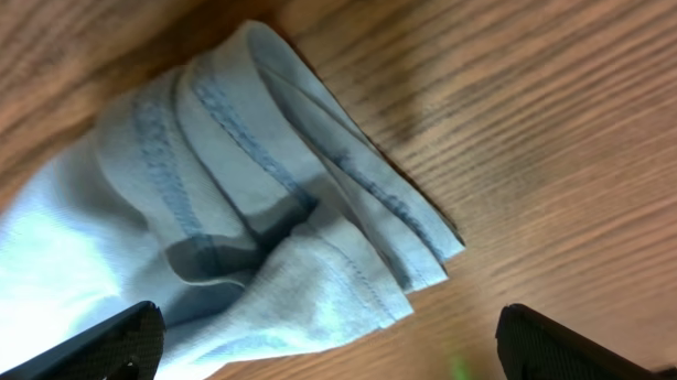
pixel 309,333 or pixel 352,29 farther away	Pixel 309,333.
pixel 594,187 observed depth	140 mm.
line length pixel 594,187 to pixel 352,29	114 mm.
